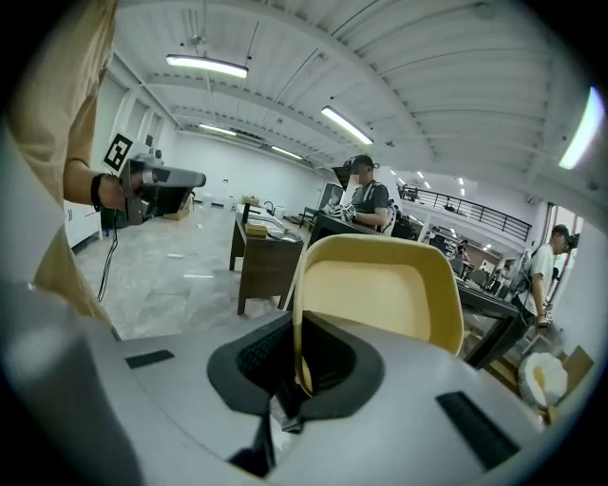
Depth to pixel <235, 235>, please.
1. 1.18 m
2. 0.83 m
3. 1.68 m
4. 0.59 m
3
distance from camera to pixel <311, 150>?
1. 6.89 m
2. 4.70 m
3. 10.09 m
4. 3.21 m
2
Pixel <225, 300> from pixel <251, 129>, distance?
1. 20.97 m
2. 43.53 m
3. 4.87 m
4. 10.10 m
3
